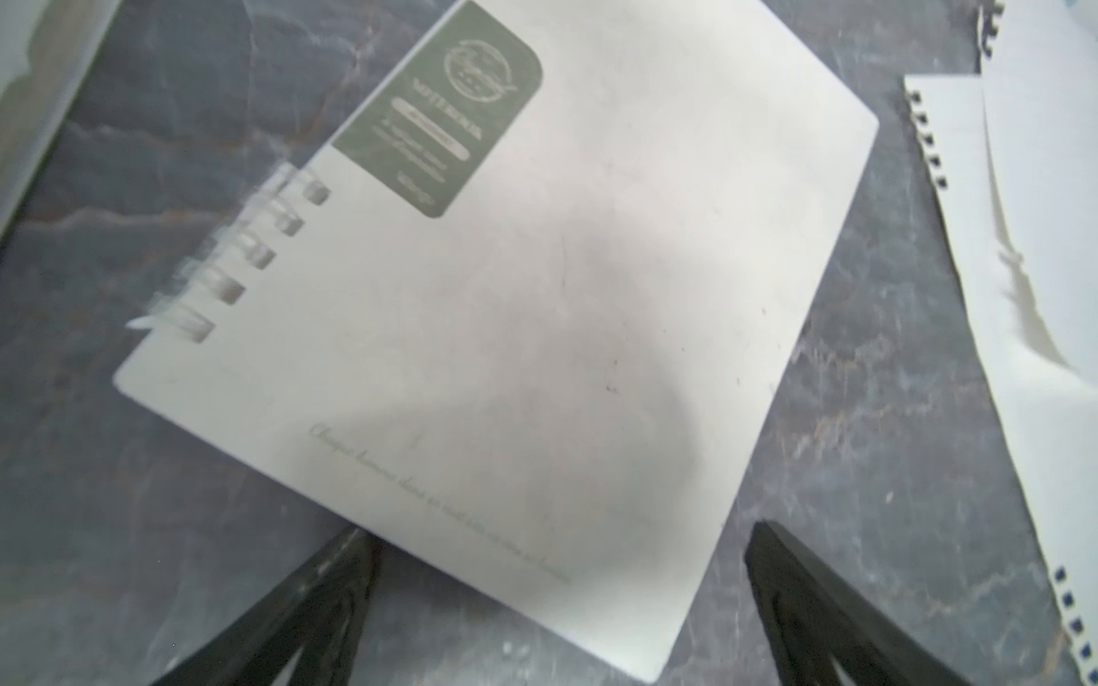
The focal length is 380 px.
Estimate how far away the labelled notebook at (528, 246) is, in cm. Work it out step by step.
Real size ~ 16.1 cm
Edge pixels: (331, 139), (777, 383)
Size in the image = sqrt((777 - 331)**2 + (383 - 139)**2) = 508 px
Distance from the camera = focal length * real size / size in the image = 380 * 16.1 / 508 = 12.0 cm
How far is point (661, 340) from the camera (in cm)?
12.7
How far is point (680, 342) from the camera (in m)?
0.129
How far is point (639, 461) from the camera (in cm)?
12.0
